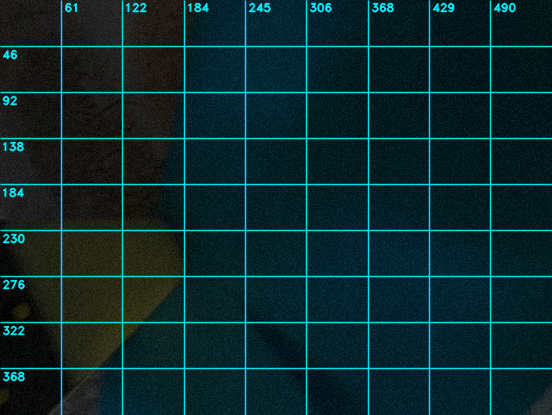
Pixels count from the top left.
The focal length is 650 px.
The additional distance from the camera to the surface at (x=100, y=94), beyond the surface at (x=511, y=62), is 8.2 cm.
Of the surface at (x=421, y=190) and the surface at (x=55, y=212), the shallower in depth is the surface at (x=421, y=190).
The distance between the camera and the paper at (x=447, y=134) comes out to 10.3 cm.
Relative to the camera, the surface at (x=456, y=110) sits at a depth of 10.1 cm.
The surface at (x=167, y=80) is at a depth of 15.4 cm.
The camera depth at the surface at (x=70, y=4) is 17.4 cm.
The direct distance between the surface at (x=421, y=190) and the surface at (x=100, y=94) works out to 10.1 cm.
